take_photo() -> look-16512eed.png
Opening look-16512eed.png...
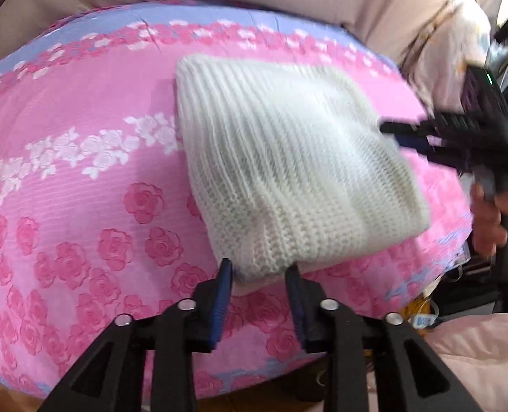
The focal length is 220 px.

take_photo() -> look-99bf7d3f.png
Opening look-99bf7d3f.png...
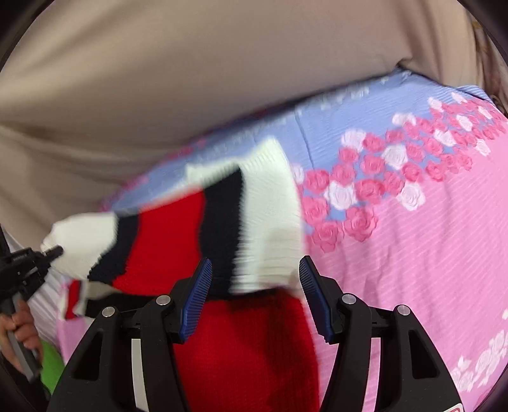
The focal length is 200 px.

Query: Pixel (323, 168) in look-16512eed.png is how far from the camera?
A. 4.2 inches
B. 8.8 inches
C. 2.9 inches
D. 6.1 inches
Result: D. 6.1 inches
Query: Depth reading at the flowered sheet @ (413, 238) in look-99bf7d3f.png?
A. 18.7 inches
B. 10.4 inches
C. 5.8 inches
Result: C. 5.8 inches
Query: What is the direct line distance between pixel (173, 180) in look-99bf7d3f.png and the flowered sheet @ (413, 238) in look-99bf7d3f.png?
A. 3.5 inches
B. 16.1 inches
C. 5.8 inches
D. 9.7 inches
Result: B. 16.1 inches
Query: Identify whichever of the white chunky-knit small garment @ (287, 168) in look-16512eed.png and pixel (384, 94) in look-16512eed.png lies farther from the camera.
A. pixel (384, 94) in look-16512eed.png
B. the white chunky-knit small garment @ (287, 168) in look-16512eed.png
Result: A. pixel (384, 94) in look-16512eed.png
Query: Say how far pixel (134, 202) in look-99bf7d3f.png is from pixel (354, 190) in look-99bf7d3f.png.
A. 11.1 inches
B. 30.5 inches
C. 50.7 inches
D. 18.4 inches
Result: D. 18.4 inches
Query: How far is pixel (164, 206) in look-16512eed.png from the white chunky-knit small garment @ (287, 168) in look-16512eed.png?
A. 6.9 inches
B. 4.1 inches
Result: B. 4.1 inches
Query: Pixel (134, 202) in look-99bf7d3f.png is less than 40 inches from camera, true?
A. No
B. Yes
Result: B. Yes
